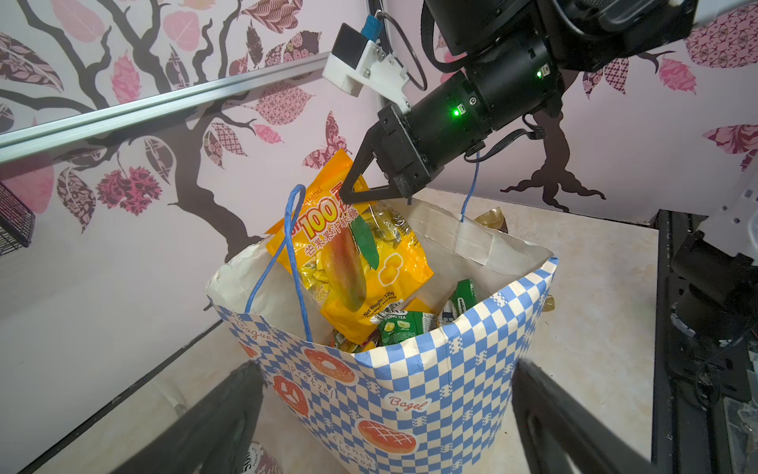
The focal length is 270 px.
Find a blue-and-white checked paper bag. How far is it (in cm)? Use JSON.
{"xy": [404, 407], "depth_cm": 17.0}
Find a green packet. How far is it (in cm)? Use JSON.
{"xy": [404, 324], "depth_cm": 37.1}
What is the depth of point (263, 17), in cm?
58.2
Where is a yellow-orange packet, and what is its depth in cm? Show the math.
Location: (353, 290)
Edges: (304, 200), (394, 302)
Size in pixels = √((394 − 304)² + (302 − 200)²) = 136 px
Physical size ≈ 14.6 cm
Distance from the camera = focal length × physical size ÷ size in pixels = 270 × 14.6 ÷ 136 = 29.0 cm
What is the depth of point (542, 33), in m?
0.18
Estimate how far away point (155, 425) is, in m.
0.44
